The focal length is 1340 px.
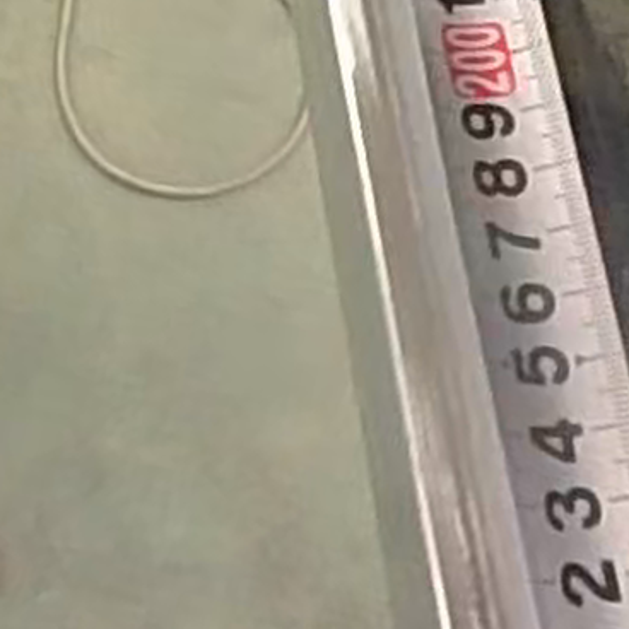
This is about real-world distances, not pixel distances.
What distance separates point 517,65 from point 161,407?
0.930 metres

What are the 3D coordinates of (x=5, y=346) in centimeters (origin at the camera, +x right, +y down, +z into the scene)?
(-25.6, 2.7, 110.3)

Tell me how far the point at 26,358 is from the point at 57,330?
0.034 meters

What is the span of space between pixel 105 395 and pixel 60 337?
6.1 centimetres

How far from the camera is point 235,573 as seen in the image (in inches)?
42.71

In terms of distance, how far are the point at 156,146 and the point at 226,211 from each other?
0.084m

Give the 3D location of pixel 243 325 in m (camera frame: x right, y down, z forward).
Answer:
(-0.061, 0.009, 1.144)

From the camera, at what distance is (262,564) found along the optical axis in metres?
1.092

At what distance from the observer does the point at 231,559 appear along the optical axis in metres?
1.088

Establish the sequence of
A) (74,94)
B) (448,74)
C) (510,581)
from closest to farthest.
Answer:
1. (510,581)
2. (448,74)
3. (74,94)

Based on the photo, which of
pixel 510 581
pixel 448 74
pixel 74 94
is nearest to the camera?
pixel 510 581

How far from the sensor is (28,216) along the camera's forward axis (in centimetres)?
111.9

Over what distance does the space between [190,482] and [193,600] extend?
9.5 cm

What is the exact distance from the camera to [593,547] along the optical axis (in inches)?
7.68

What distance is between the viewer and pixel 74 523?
1.075 metres

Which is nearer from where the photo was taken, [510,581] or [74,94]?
[510,581]

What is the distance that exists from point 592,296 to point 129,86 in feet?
3.300

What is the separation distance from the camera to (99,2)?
1188mm

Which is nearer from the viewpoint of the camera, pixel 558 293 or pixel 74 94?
pixel 558 293

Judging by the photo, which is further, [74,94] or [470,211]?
[74,94]

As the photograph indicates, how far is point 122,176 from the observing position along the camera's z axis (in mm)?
1139

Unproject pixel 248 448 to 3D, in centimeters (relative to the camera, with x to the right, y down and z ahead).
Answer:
(-5.5, 11.0, 112.6)

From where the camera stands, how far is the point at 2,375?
1.098 metres
